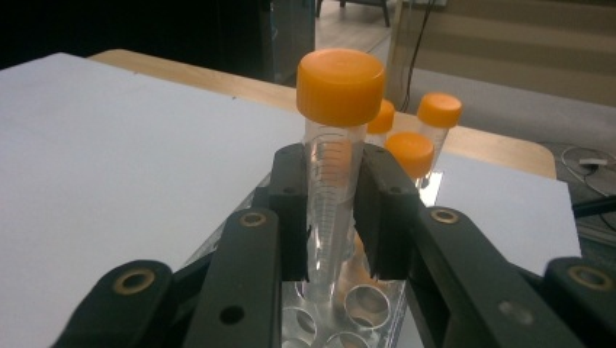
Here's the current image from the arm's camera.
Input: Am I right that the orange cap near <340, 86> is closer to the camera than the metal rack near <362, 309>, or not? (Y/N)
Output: Y.
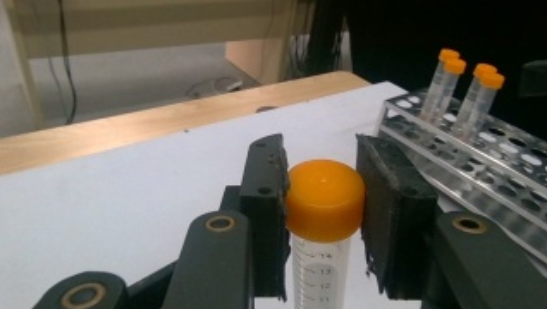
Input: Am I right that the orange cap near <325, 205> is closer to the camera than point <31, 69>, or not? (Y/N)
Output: Y.
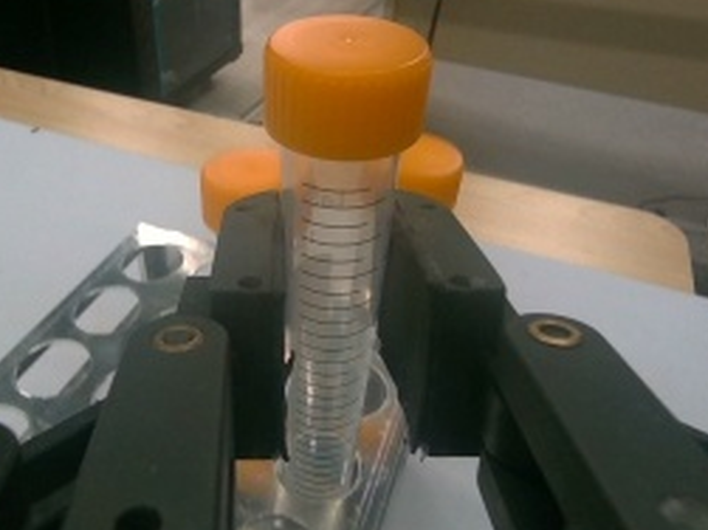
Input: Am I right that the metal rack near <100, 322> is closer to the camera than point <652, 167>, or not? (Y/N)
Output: Y.
